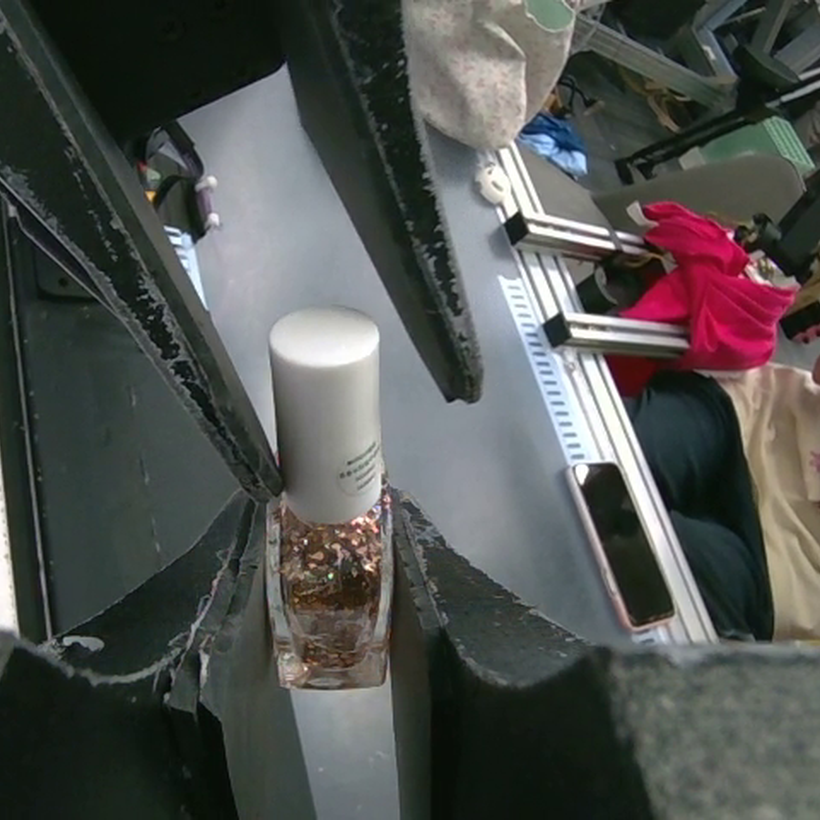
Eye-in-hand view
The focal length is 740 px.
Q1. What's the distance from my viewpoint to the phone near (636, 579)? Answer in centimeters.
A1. I'd estimate 65.2cm.

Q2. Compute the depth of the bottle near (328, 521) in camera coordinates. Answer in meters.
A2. Depth: 0.118m.

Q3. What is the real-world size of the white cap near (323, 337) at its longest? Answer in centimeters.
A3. I'd put the white cap near (323, 337) at 3.4cm.

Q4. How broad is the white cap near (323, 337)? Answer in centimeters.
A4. I'd estimate 1.5cm.

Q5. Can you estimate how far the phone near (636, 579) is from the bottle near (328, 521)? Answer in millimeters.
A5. I get 609mm.

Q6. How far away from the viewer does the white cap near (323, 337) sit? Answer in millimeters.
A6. 106mm.

